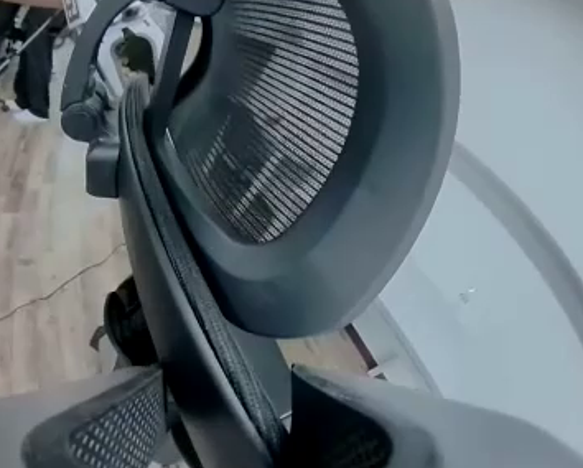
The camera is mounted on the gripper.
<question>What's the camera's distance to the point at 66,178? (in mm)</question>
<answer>1145 mm</answer>
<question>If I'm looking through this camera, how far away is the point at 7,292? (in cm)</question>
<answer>56.7 cm</answer>
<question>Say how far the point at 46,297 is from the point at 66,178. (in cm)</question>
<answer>88.4 cm</answer>
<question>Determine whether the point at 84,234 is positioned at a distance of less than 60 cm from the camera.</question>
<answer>no</answer>
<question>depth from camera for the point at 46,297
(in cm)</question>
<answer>68.9 cm</answer>
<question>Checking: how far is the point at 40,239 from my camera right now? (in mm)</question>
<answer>807 mm</answer>
